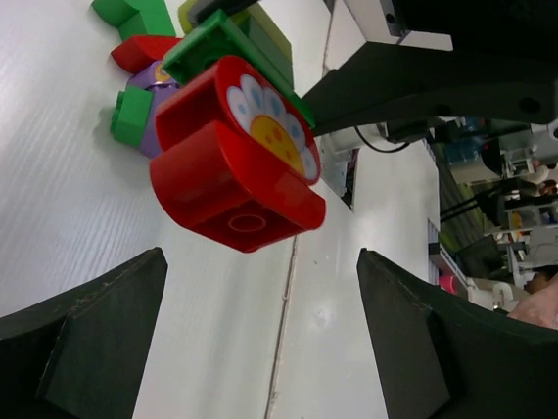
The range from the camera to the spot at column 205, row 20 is 14.7 cm.
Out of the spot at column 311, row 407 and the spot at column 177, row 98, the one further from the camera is the spot at column 311, row 407.
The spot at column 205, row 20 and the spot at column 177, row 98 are 4.3 cm apart.
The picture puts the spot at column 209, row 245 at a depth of 35.6 cm.
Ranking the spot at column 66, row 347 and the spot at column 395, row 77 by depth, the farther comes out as the spot at column 395, row 77.
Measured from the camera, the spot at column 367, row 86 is 17.6 cm away.
